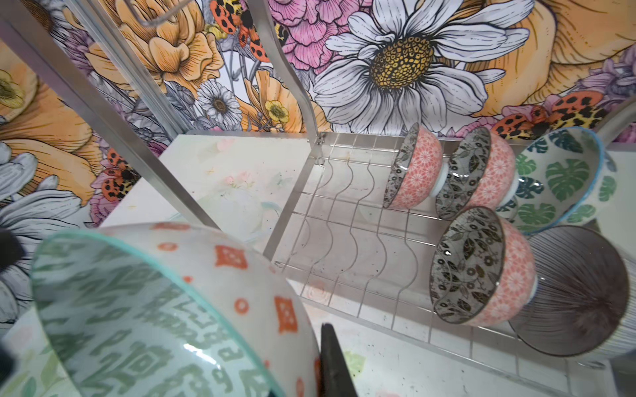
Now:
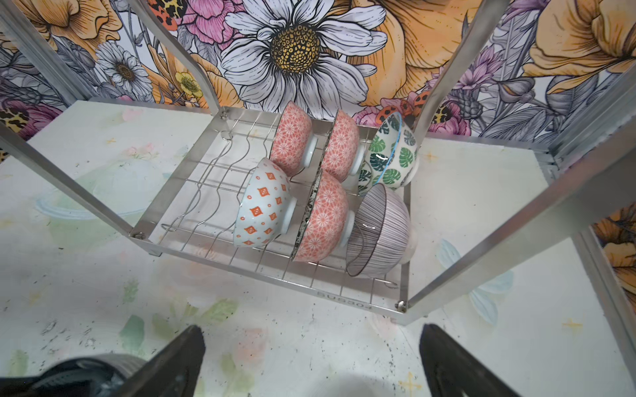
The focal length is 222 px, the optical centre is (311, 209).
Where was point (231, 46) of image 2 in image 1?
[327, 69]
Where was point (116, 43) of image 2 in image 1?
[216, 80]
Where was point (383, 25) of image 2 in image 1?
[526, 20]
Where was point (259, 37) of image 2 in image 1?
[361, 56]
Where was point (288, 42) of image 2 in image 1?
[393, 56]
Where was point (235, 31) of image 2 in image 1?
[334, 53]
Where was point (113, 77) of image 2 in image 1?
[208, 111]
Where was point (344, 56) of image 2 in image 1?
[462, 63]
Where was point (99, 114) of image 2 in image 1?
[197, 146]
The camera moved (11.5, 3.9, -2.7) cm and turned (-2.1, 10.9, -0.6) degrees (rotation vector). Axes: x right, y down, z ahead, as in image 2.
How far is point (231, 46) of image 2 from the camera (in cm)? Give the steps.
In image 1: (327, 69)
Lens distortion: small, but non-square pixels can throw off triangulation
Estimated depth ≈ 45.5 cm
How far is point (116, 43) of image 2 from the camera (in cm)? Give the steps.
In image 1: (216, 80)
Lens distortion: small, but non-square pixels can throw off triangulation
Estimated depth ≈ 50.4 cm
